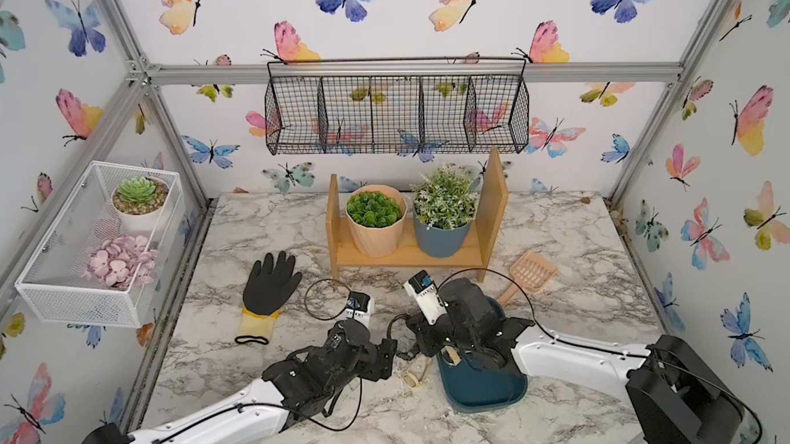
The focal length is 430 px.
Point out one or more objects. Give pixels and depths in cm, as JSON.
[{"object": "black wire basket", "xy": [484, 106], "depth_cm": 99.6}, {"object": "blue pot flowering plant", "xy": [444, 201], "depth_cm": 90.2}, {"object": "white pot succulent", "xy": [138, 203], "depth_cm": 72.5}, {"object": "black work glove", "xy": [269, 280], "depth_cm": 103.6}, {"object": "pink artificial flowers", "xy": [124, 261], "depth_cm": 63.9}, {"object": "wooden shelf", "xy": [495, 182], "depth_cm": 86.2}]
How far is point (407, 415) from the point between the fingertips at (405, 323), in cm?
18.3
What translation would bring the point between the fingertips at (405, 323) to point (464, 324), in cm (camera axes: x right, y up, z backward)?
8.9, 3.1, 17.6
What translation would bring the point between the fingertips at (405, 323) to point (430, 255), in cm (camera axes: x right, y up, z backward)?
6.6, 13.2, -14.1
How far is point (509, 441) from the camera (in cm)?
83.1
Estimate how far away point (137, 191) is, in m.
0.72
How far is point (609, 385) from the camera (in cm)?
50.7
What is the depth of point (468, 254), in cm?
102.1
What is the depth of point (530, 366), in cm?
61.4
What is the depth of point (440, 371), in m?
0.85
